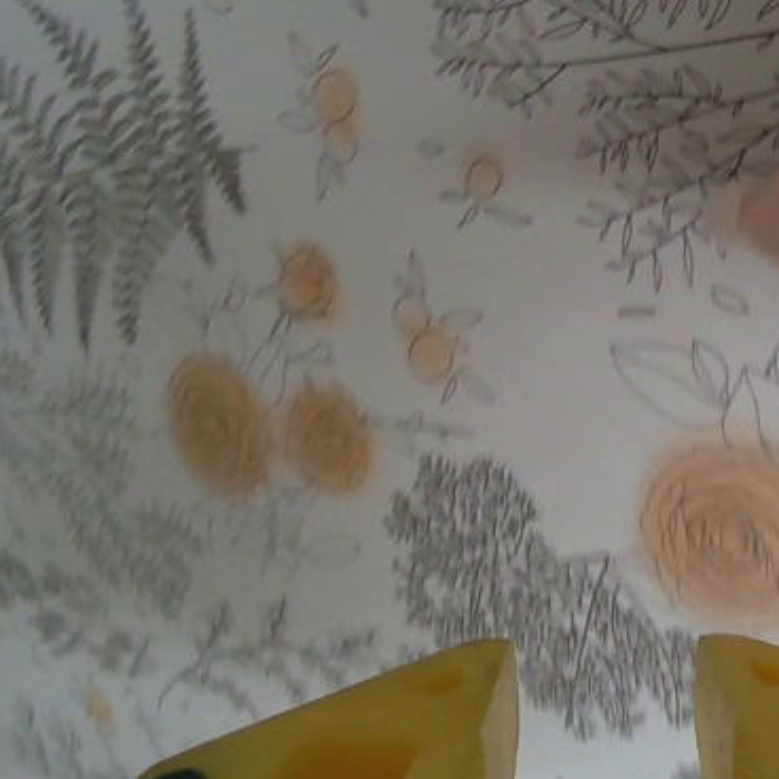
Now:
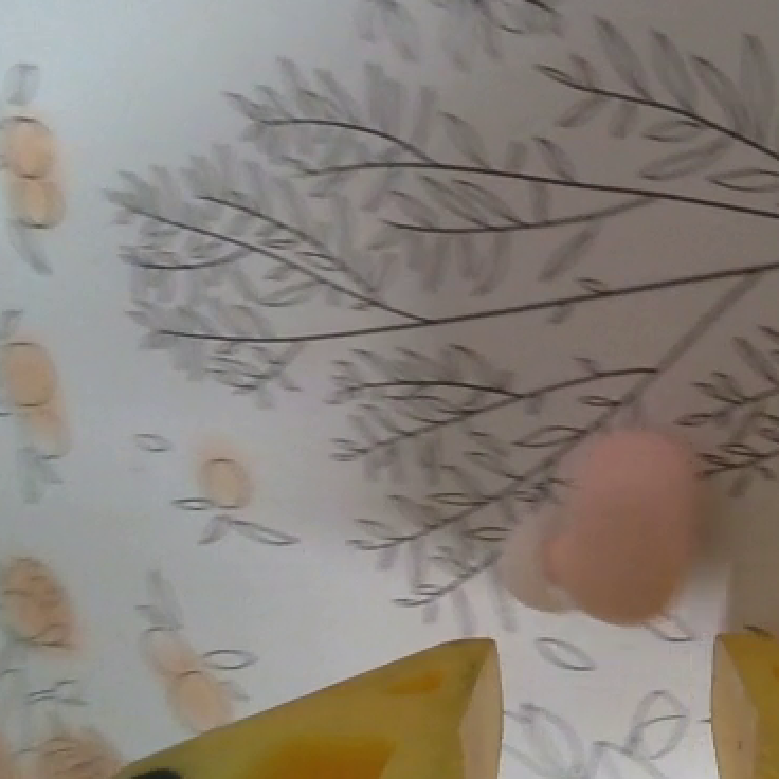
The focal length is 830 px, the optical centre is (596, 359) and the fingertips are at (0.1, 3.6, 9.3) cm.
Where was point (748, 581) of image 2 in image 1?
out of view
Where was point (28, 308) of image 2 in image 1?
[347, 44]
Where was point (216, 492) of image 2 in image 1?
[474, 186]
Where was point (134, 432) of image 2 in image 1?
[416, 141]
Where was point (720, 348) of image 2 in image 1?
out of view
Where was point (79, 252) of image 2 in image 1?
[396, 1]
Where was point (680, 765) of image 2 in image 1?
out of view
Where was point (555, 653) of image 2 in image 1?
[724, 301]
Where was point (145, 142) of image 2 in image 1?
out of view
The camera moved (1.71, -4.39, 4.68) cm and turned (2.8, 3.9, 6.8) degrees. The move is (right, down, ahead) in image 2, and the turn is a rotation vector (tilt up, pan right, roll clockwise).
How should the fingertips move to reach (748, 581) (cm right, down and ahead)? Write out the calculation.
Match in image 1: out of view, so can't triangulate
Estimated depth ~ 9.6 cm
Right of the camera = (x - centre x) * depth / focal length = (748 - 596) * 9.6 / 830 = 1.8 cm
Down from the camera = (y - centre y) * depth / focal length = (581 - 359) * 9.6 / 830 = 2.6 cm
From the fingertips = (right, down, depth) - fingertips = (1.8, 2.6, 9.6) - (0.1, 3.6, 9.3) = (1.7, -1.0, 0.3) cm
Between the fingers? maybe
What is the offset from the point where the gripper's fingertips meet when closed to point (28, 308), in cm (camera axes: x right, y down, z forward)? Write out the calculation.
Match in image 1: (347, 44)
Lens distortion: small
Without the rotation = (347, 44) rotated by (-2.8, -3.9, -6.8) degrees = (255, 118)
Shift in x = 255 - 28 = 227 px
Pixels from centre = 255 - 596 = -341 px
Depth = (focal length * move right - pixels from centre * move ahead) / shift = (830 * 1.71 - (-341) * 4.68) / 227 = (1419.3 - (-1595.88)) / 227 = 3015.18 / 227 = 13.3 cm
Right of the camera = (x - centre x) * depth / focal length = (28 - 596) * 13.3 / 830 = -9.1 cm
Down from the camera = (y - centre y) * depth / focal length = (308 - 359) * 13.3 / 830 = -0.8 cm
From the fingertips = (right, down, depth) - fingertips = (-9.1, -0.8, 13.3) - (0.1, 3.6, 9.3) = (-9.2, -4.4, 4.0) cm
Between the fingers? no
